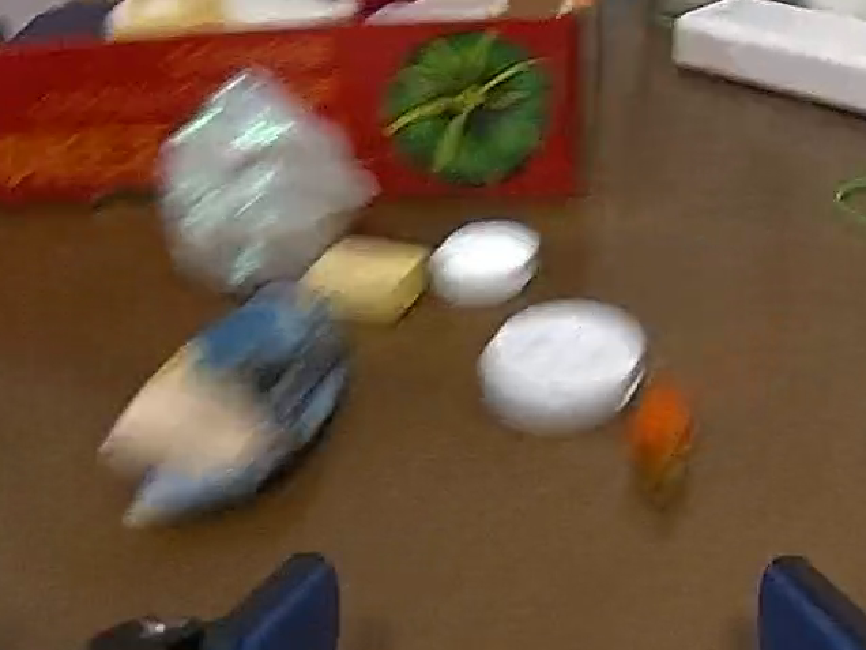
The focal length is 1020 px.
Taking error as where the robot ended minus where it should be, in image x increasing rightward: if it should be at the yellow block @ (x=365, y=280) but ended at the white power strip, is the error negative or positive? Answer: positive
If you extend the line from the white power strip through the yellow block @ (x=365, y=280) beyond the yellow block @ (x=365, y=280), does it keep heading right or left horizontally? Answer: left
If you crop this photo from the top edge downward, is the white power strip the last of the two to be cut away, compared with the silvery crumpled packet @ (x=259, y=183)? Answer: no
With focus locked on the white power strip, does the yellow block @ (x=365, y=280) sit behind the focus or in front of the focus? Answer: in front of the focus
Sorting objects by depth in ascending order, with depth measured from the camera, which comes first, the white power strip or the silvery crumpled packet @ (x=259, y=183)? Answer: the silvery crumpled packet
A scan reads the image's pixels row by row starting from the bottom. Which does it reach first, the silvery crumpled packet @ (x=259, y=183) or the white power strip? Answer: the silvery crumpled packet
